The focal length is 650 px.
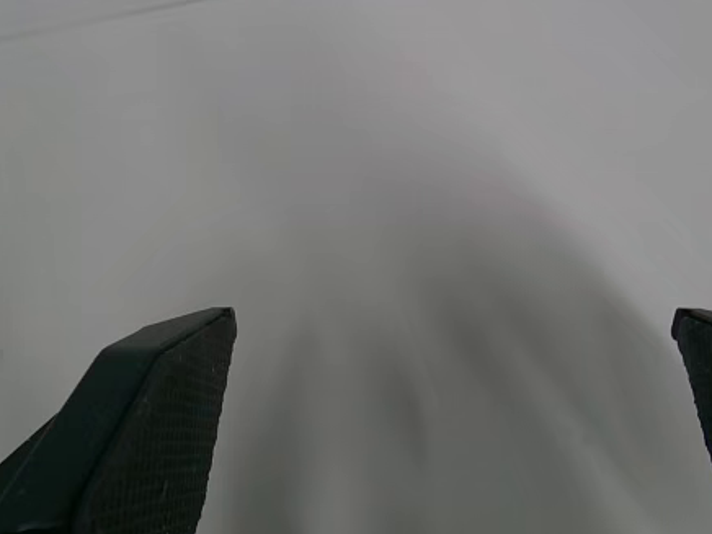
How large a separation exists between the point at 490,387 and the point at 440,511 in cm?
3.0

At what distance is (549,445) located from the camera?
5.19 inches

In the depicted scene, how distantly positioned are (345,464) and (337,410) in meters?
0.012

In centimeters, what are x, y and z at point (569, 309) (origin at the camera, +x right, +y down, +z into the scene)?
(5.0, 1.0, 15.0)

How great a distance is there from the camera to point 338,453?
13.6cm

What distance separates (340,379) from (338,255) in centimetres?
3.4

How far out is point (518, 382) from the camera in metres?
0.141

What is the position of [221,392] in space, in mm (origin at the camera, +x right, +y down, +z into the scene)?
(-20, 19, 100)

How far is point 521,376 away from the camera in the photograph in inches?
5.59

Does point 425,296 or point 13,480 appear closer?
point 13,480

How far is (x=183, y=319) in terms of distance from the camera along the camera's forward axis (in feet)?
0.326

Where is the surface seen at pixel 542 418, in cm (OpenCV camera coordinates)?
(4.0, 3.3, 13.5)

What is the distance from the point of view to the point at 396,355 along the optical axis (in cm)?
14.9

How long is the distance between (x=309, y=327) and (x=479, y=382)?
0.042 m

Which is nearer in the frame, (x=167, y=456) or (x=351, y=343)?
(x=167, y=456)

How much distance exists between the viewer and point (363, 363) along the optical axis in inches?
5.84

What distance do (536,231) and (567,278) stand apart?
0.62 inches

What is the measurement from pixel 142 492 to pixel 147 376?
1.2 cm

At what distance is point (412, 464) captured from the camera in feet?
0.438

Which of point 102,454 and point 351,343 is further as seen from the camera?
point 351,343

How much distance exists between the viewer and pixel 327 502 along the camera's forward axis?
13.0 centimetres
